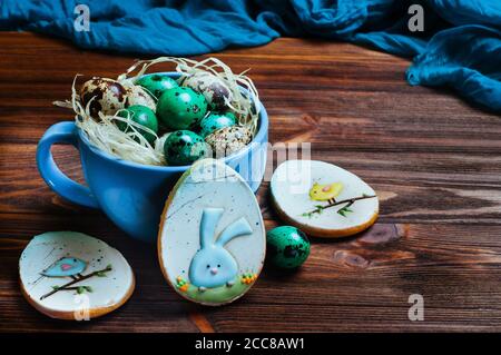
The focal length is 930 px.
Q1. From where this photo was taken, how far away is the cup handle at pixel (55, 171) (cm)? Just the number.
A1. 62.4

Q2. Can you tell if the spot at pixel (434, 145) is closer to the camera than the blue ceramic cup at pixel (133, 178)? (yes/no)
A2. No

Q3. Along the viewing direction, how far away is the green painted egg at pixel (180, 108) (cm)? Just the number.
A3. 59.5

